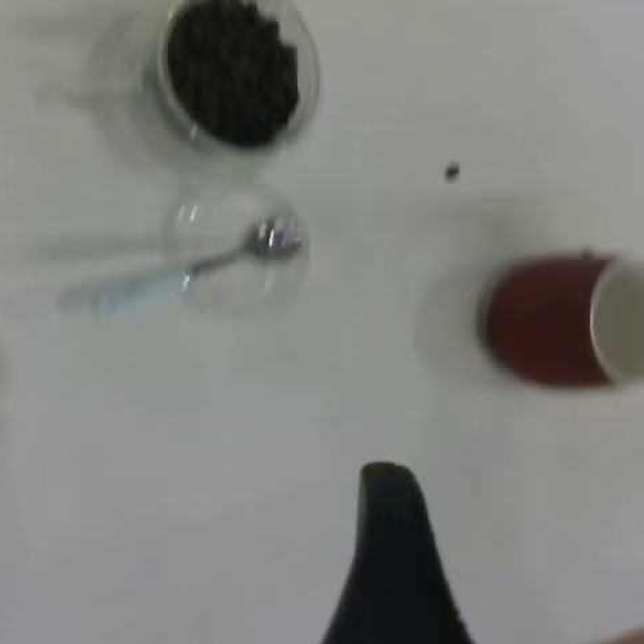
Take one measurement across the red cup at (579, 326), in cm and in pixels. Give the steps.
Physical size ≈ 8.3 cm
Edges: (579, 253), (579, 387)
Size in the image = 387 - 253 = 134 px
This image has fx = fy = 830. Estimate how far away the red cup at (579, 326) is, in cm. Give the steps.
Depth = focal length · physical size / size in the image = 830 · 8.3 / 134 = 51.4 cm
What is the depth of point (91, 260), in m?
0.450
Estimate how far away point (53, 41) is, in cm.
43.8
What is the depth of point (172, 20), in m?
0.402
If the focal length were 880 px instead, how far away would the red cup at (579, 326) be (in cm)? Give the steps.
Depth = focal length · physical size / size in the image = 880 · 8.3 / 134 = 54.5 cm
